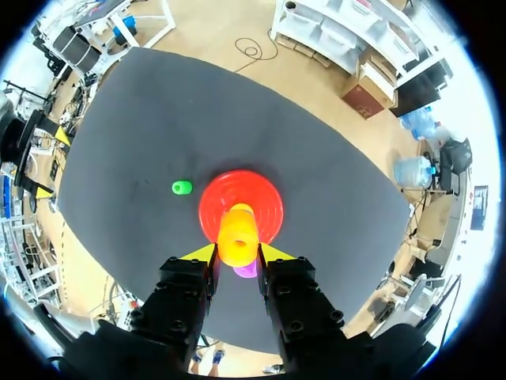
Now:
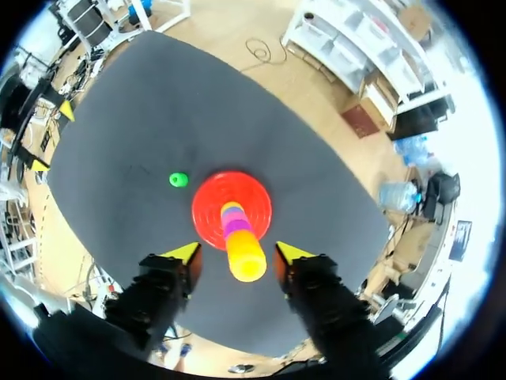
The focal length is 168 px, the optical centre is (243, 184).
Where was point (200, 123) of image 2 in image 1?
[196, 128]
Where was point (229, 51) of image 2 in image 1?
[219, 54]
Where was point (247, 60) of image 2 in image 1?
[238, 60]
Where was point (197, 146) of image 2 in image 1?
[196, 150]
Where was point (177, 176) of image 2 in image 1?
[179, 184]
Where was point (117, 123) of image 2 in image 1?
[116, 142]
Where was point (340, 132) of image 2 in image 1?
[344, 116]
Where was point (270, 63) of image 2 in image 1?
[263, 59]
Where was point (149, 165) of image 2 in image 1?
[152, 178]
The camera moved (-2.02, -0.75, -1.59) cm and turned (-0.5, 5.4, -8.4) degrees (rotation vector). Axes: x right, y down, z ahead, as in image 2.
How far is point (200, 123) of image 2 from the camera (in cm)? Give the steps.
Match in image 1: (196, 128)
Lens distortion: small
Without the rotation = (196, 128) rotated by (0.5, -5.4, 8.4) degrees = (188, 117)
Disparity in x = 188 - 200 = -12 px
Pixels from centre = 188 - 243 = -55 px
Depth = (focal length * move right - pixels from centre * move ahead) / disparity = (168 * (-2.02) - (-55) * (-1.59)) / (-12) = (-339.36 - 87.45) / (-12) = -426.81 / (-12) = 35.6 cm
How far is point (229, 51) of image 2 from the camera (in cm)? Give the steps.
Match in image 1: (219, 54)
Lens distortion: too large to triangulate
Depth ≈ 109.0 cm
